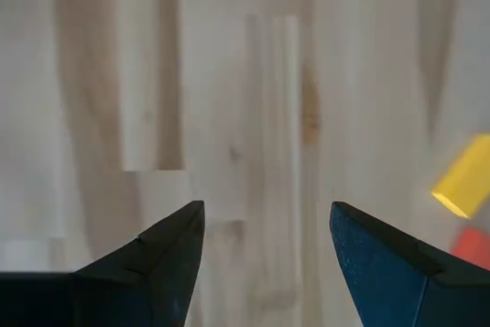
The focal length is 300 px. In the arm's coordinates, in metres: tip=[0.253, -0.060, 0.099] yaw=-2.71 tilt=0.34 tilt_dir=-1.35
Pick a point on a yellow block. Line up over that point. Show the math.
Yellow block: at (473, 176)
Where the gripper would land: (249, 187)
Error right in the image ~ 0.168 m
Error up in the image ~ 0.007 m
Image right, in the arm's axes = (cos(yaw), sin(yaw)) = (cos(-2.71), sin(-2.71)) = (-0.908, -0.418)
Image up, in the arm's axes = (-sin(yaw), cos(yaw)) = (0.418, -0.908)
Move = error right * image right + error up * image up = 0.168 * (-0.908, -0.418) + 0.007 * (0.418, -0.908) = (-0.150, -0.077) m
Target = tip + move = (0.253, -0.060) + (-0.150, -0.077) = (0.103, -0.137) m
Distance to move = sqrt((-0.150)**2 + (-0.077)**2) = 0.169 m
Lined up before the move (within 0.02 m)? 0.169 >= 0.02, so no
